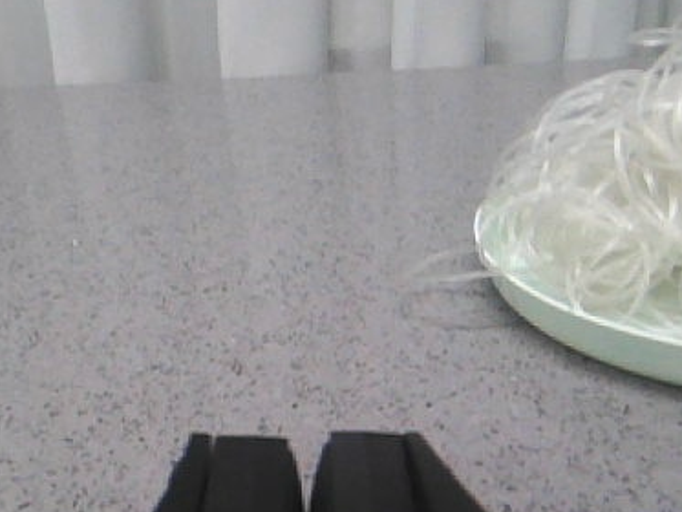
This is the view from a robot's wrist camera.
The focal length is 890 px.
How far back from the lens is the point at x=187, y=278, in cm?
I'd estimate 36.1 cm.
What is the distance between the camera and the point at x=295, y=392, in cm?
Roughly 27.9 cm from the viewpoint.
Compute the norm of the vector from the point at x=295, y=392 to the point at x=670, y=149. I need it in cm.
Around 14.1 cm.
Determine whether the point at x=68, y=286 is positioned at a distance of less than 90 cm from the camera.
Yes
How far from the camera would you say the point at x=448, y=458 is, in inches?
Its depth is about 9.7 in.
